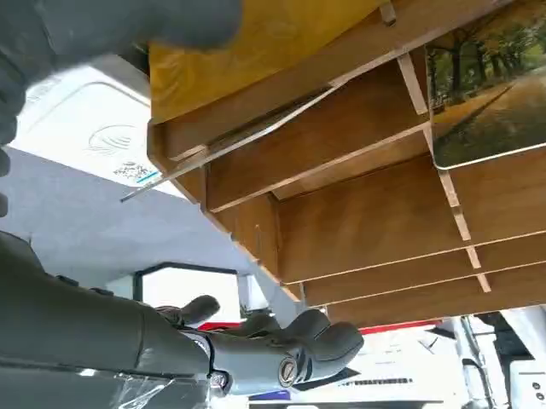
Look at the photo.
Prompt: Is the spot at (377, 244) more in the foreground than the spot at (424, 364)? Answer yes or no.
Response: Yes.

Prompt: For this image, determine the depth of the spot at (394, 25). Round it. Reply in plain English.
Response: In camera coordinates, the spot at (394, 25) has a depth of 12 cm.

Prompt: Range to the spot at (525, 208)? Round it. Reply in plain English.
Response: The scene depth at the spot at (525, 208) is 17 cm.

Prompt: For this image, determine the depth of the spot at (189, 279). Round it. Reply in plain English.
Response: Along the camera's viewing axis, the spot at (189, 279) is 377 cm out.

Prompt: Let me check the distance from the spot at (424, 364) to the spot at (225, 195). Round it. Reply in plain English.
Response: The segment joining the spot at (424, 364) and the spot at (225, 195) has a length of 886 cm.

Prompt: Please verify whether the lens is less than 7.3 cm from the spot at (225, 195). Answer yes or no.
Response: No.

